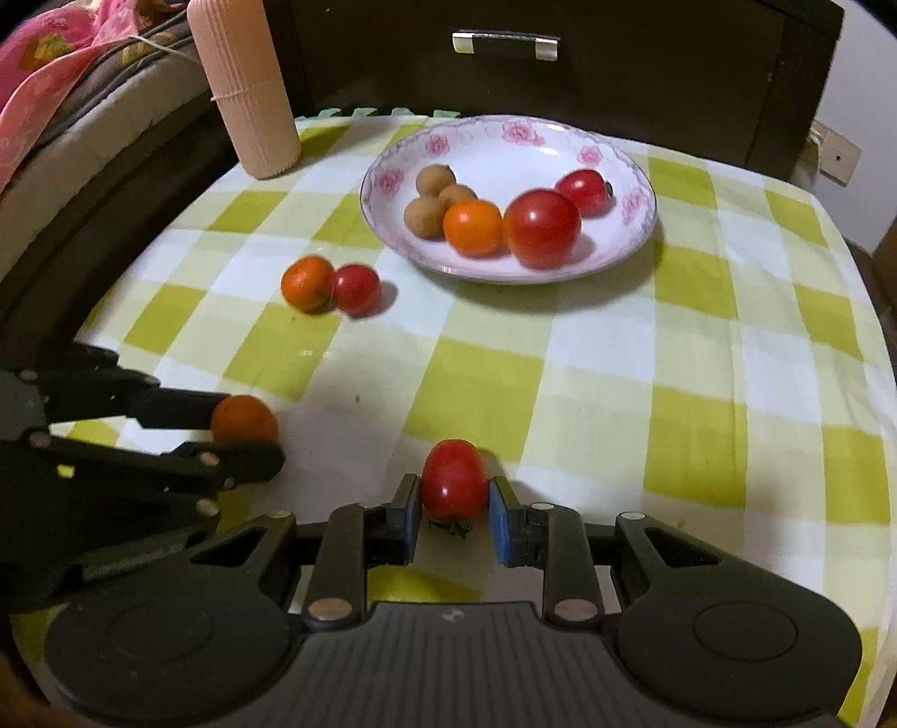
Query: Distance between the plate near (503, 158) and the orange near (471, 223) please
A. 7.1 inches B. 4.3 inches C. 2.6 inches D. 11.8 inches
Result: B
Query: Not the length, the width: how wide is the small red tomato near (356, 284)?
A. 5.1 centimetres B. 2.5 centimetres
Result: B
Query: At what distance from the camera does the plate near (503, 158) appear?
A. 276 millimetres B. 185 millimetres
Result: A
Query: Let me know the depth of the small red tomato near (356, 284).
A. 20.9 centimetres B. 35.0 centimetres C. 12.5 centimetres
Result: A
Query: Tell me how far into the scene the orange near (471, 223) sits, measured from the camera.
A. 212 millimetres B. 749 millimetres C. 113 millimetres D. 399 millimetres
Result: A
